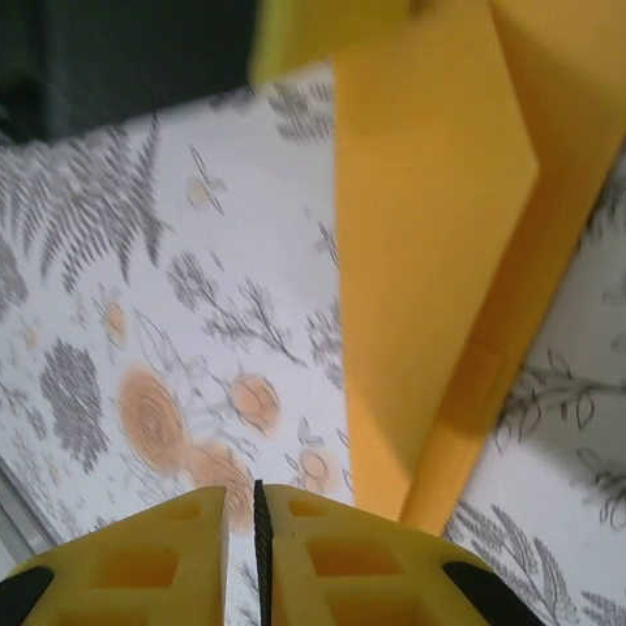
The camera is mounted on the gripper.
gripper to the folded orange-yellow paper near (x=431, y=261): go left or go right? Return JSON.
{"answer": "right"}

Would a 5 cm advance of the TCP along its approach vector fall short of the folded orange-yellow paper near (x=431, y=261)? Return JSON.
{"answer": false}

